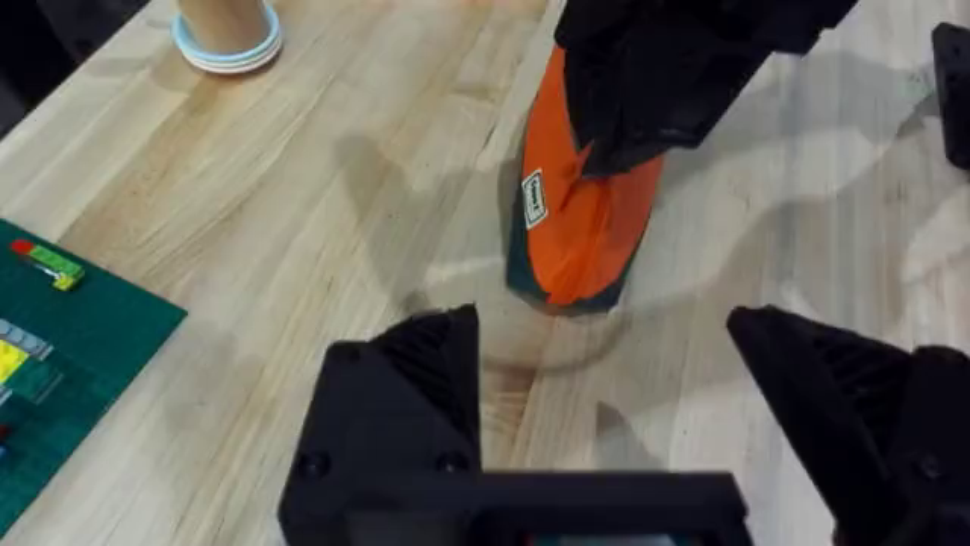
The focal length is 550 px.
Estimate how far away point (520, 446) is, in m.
0.325
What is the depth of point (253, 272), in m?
0.360
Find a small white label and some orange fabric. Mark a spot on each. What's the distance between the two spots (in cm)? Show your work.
Small white label: at (537, 211), depth ≈ 35.7 cm
Orange fabric: at (584, 241), depth ≈ 31.9 cm
Gap in the image plane ≈ 3.2 cm
Depth gap = 35.7 − 31.9 = 3.8 cm
Distance = √(gap in the image plane² + depth gap²) = √(3.2² + 3.8²) = 5.0 cm
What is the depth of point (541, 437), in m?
0.329
